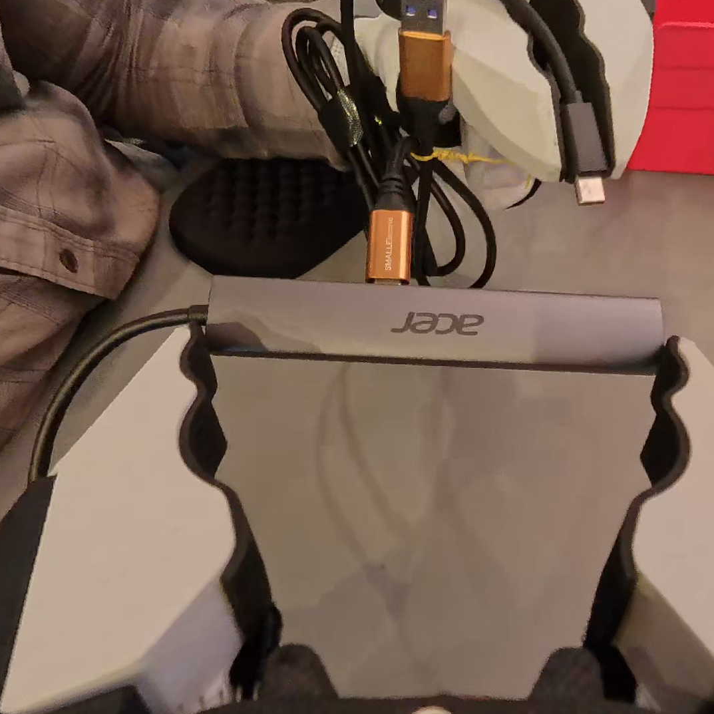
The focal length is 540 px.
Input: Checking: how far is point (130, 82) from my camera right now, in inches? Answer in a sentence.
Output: The range from the camera to point (130, 82) is 15.2 inches.
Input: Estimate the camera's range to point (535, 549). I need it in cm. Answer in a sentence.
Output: In this image, the depth of point (535, 549) is roughly 23.3 centimeters.
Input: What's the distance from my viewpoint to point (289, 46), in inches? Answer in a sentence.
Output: Relative to the camera, point (289, 46) sits at a depth of 9.4 inches.
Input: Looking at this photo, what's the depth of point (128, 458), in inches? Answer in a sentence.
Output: The range from the camera to point (128, 458) is 3.6 inches.
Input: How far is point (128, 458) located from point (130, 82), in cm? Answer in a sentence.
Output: Measured in 3D, the distance from point (128, 458) to point (130, 82) is 36.9 centimeters.
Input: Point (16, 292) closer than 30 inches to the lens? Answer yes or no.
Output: yes
